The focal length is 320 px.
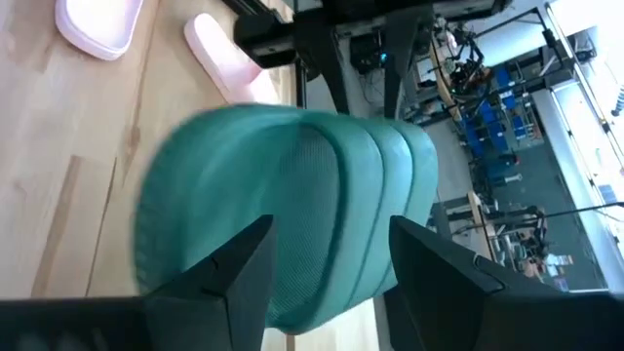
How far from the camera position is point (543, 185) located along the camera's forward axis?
4208 mm

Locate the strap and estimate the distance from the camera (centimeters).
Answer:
[293, 195], 12.5 centimeters

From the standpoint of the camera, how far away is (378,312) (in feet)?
8.30

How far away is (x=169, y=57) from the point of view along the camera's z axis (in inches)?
19.28

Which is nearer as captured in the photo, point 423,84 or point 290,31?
point 290,31

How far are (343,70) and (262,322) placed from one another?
6.92 inches

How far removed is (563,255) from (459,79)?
7.867 ft

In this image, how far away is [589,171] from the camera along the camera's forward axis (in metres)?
3.99

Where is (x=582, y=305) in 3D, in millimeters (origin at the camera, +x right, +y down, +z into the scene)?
(36, 17, 41)

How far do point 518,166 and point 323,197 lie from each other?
5176 millimetres

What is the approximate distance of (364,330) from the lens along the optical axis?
44.3 cm

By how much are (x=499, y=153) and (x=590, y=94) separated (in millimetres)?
1235

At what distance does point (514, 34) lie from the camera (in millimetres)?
3782

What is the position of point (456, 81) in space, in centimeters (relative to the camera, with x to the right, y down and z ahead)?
(166.2, -104.4, 360.7)

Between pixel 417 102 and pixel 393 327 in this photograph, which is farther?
pixel 417 102

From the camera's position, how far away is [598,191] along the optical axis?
392.4 cm

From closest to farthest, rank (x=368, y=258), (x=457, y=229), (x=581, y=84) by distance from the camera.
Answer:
(x=368, y=258) → (x=457, y=229) → (x=581, y=84)

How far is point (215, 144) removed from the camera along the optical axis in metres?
0.09
